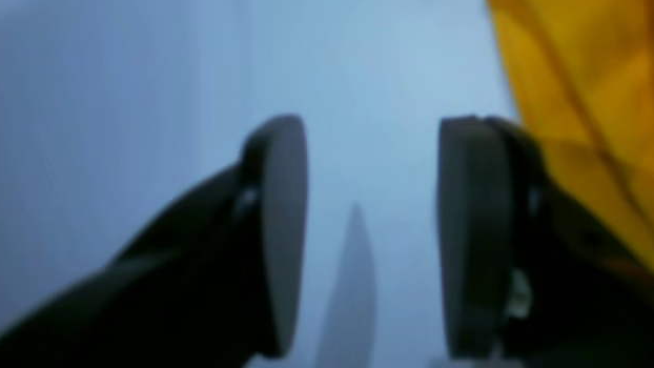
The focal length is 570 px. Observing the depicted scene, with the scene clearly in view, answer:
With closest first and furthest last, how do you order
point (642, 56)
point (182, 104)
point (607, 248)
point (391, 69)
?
point (607, 248), point (642, 56), point (391, 69), point (182, 104)

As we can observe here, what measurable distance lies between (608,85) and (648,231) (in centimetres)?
3.2

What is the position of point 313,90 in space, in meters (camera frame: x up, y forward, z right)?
(0.027, 0.170, -0.003)

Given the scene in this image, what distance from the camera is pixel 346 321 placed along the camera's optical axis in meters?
0.166

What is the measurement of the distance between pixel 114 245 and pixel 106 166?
2.9 centimetres

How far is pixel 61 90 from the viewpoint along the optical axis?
0.766ft

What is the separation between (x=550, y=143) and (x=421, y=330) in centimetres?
6.2

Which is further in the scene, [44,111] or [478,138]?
[44,111]

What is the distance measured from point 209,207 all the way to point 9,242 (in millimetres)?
199

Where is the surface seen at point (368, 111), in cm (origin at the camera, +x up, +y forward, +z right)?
(2.0, 16.0, 1.2)

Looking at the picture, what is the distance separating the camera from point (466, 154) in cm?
9.4

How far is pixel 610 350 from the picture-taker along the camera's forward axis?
71 millimetres

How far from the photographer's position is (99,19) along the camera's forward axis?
0.221 metres

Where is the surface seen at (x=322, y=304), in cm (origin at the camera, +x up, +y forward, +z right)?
(-3.6, 17.0, -0.1)

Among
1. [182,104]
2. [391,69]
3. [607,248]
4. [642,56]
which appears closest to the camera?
[607,248]

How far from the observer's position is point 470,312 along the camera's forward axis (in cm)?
9.3

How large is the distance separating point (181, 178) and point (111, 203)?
0.119 feet

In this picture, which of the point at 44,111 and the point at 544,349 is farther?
the point at 44,111

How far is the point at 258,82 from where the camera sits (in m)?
0.181

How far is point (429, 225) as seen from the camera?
15.0 centimetres

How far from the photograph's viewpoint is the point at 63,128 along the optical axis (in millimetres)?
233
